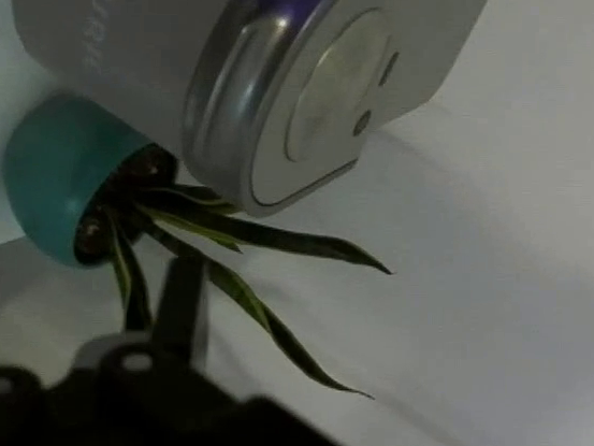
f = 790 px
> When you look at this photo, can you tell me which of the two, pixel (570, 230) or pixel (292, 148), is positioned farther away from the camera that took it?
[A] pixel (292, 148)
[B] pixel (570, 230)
[B]
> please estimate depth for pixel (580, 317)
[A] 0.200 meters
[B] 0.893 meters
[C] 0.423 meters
[B]
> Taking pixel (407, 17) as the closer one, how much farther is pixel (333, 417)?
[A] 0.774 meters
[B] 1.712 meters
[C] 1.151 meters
[A]
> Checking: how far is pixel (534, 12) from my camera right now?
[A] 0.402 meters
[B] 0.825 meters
[B]
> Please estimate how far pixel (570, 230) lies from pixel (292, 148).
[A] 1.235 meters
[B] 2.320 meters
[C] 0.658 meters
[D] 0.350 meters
[C]
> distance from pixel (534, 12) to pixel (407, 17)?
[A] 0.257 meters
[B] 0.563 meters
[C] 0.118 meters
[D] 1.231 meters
[B]
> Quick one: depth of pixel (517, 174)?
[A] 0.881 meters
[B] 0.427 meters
[A]
